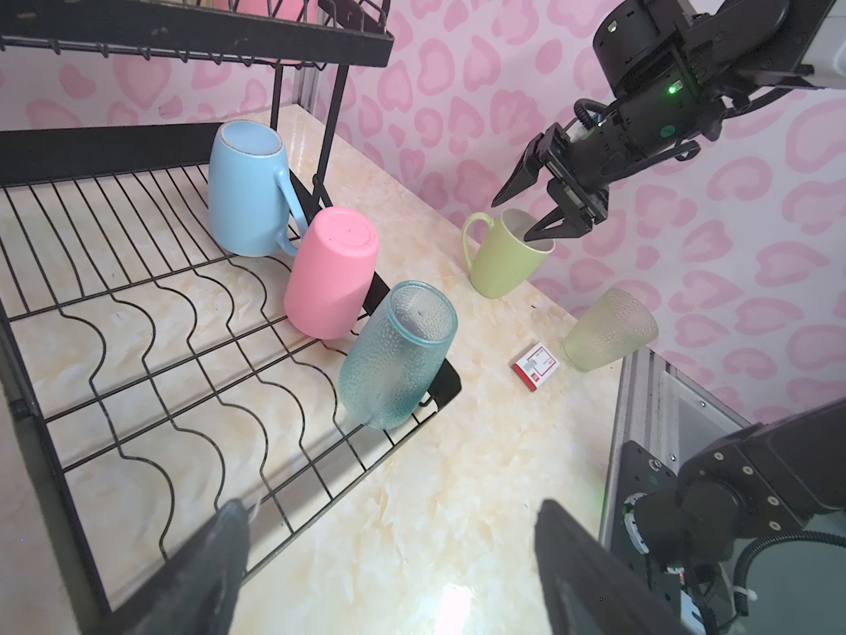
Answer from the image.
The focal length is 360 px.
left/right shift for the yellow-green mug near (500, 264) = 15cm to the right.
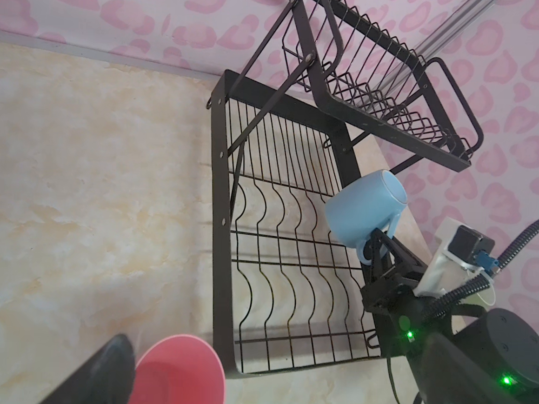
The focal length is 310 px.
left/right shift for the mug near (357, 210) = 12cm to the right.
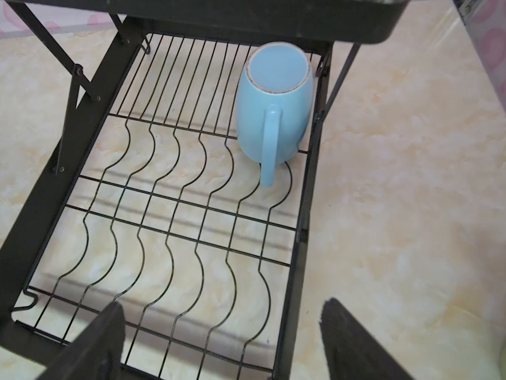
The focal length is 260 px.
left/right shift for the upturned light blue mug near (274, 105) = 5cm to the right.
